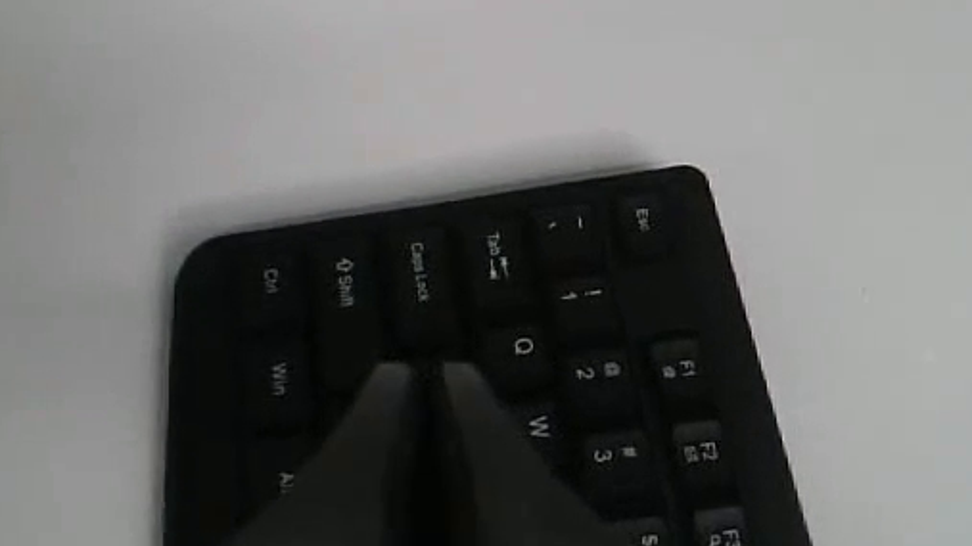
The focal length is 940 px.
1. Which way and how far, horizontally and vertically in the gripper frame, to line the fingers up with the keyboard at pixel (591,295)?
Right: 4.3 centimeters; down: 2.5 centimeters
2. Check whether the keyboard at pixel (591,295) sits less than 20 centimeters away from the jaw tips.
Yes
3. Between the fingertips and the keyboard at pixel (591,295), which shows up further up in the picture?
The keyboard at pixel (591,295)
